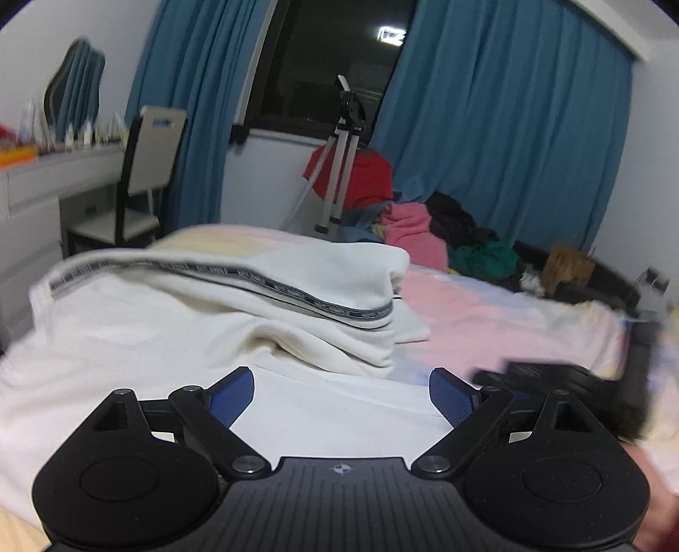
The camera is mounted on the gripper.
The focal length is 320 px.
**Question:** quick q: the spot at pixel [180, 299] farther from cam than the spot at pixel [326, 79]?
(1) Yes
(2) No
**Answer:** (2) No

**Question:** quick q: the spot at pixel [262, 88] farther from cam than the spot at pixel [590, 356]?
(1) Yes
(2) No
**Answer:** (1) Yes

**Question:** quick q: the spot at pixel [592, 337] farther from cam than the spot at pixel [233, 198]?
(1) No
(2) Yes
**Answer:** (1) No

**Question:** What depth would a depth sensor at the camera report for the spot at pixel [221, 69]?
(1) 1.4 meters
(2) 2.6 meters
**Answer:** (1) 1.4 meters

**Question:** Please determine how far apart the spot at pixel [326, 79] and the spot at pixel [592, 337] are.
(1) 3.9 meters
(2) 1.8 meters
**Answer:** (2) 1.8 meters

**Question:** Measure the spot at pixel [233, 198] to the spot at pixel [180, 299], straight line.
(1) 1.6 meters
(2) 0.8 meters
**Answer:** (1) 1.6 meters

